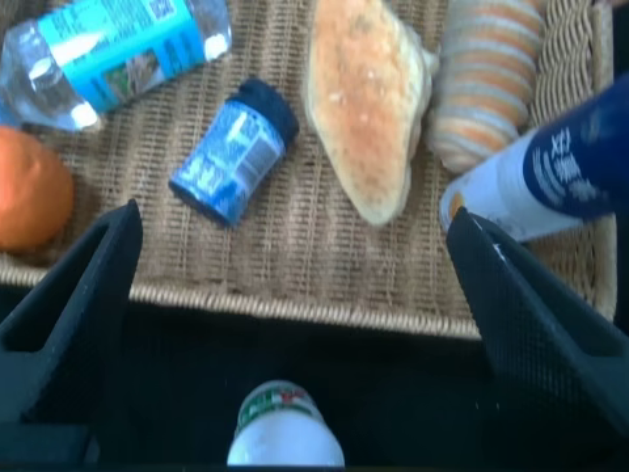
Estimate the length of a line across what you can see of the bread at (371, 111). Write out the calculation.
Physical span ≈ 7.0 cm
Endpoints: (305, 102), (421, 118)
Span in pixels = √((421 − 305)² + (118 − 102)²) = 117 px
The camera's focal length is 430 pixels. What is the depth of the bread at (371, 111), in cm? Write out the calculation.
Distance from the camera = focal length × physical span / span in pixels = 430 × 7.0 / 117 = 25.7 cm
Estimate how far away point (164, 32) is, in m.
0.25
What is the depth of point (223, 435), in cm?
27.0
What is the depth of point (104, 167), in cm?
29.6
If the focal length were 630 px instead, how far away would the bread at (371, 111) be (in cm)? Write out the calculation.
Distance from the camera = focal length × physical span / span in pixels = 630 × 7.0 / 117 = 37.7 cm
